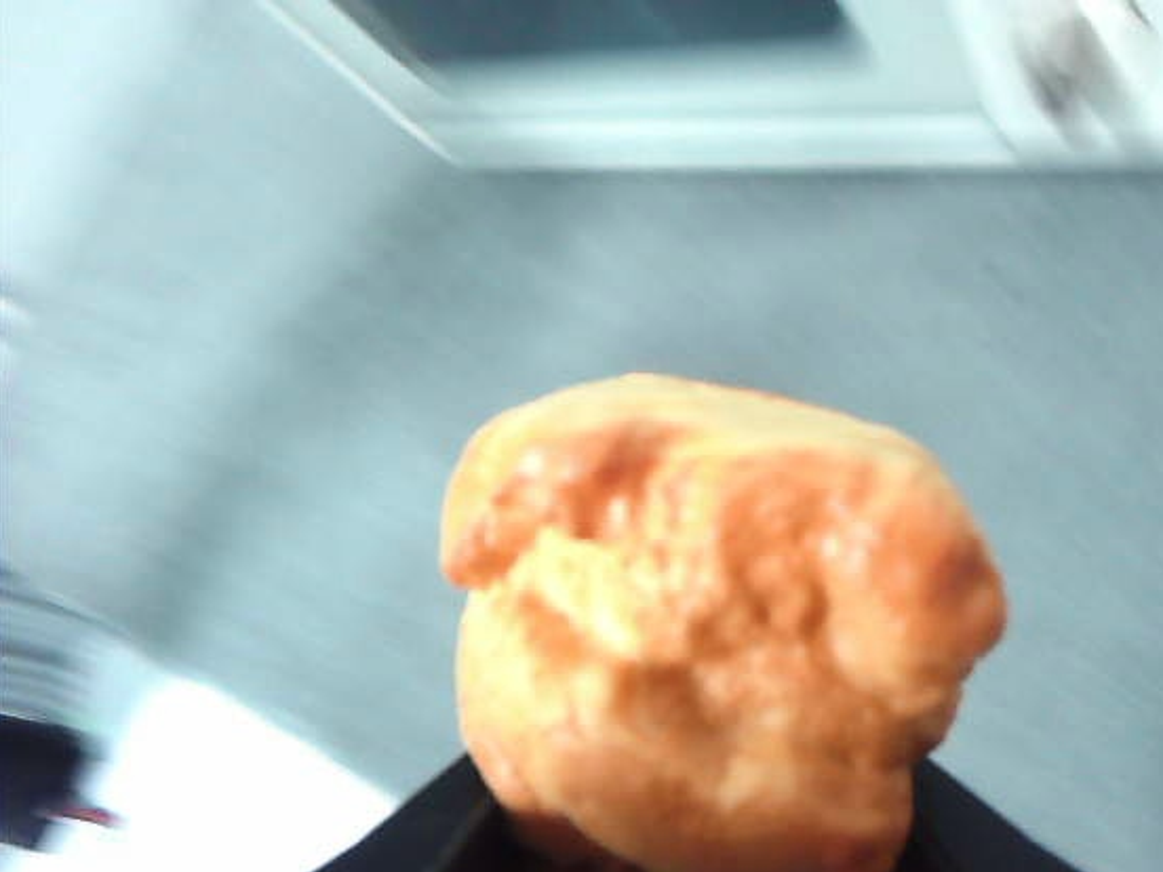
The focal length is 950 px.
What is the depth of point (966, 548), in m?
0.08
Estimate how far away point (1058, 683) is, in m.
0.28
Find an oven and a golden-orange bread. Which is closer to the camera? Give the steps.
Oven: pixel (841, 85), depth ≈ 31.8 cm
Golden-orange bread: pixel (723, 630), depth ≈ 7.6 cm
Depths: 7.6 < 31.8
Closer: golden-orange bread
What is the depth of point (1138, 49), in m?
0.25
